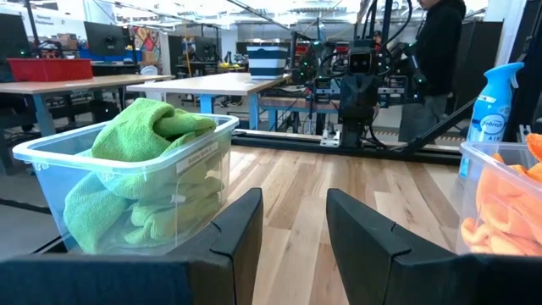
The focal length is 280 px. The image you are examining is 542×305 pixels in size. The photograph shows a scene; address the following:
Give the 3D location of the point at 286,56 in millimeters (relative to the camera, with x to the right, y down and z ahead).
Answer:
(113, -810, 2249)

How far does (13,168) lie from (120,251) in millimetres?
3480

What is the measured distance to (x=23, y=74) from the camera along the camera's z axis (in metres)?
2.629

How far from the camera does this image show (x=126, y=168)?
255 millimetres

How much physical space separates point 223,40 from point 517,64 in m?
4.646

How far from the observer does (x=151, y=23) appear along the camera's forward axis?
4.487 m

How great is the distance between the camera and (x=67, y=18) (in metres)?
3.854

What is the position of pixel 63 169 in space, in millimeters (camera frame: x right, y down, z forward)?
(-216, 14, 280)

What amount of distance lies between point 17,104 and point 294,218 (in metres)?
3.658

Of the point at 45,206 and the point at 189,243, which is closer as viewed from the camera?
the point at 189,243

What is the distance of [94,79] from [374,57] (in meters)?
3.299

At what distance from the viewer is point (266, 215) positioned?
17.88 inches

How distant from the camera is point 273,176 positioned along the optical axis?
1.993 ft

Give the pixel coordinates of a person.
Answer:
[440, 58]

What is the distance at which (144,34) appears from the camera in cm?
424.4

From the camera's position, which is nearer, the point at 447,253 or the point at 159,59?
the point at 447,253

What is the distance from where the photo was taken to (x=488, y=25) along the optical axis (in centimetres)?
237.6

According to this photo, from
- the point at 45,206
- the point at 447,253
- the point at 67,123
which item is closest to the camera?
the point at 447,253
